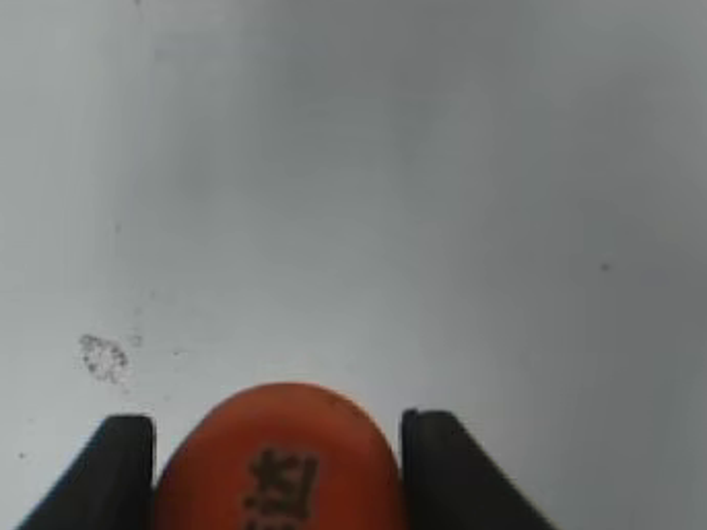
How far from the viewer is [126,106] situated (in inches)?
6.26

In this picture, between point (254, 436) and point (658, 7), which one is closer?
point (254, 436)

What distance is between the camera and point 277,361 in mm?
167

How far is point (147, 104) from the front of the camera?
159mm

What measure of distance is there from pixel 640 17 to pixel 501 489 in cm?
9.1

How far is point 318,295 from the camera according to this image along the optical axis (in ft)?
0.542

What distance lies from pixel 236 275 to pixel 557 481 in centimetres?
6.4

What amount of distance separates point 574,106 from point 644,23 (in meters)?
0.016

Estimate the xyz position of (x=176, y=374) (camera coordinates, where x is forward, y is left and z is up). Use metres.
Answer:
(0.166, 0.029, -0.018)

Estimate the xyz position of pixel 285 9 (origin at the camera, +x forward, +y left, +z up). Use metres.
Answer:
(0.158, 0.011, 0.040)

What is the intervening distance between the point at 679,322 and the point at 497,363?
0.098 feet

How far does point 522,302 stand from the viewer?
167mm

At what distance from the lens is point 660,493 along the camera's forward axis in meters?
0.174

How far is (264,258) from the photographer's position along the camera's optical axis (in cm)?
16.4

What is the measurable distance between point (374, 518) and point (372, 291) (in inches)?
2.54

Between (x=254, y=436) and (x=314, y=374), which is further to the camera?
(x=314, y=374)

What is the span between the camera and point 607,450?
0.564 feet

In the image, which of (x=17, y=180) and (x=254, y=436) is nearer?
(x=254, y=436)

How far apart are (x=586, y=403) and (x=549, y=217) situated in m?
0.032

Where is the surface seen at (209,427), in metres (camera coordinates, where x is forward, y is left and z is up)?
(0.108, 0.016, -0.018)

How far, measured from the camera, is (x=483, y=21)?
0.524 ft
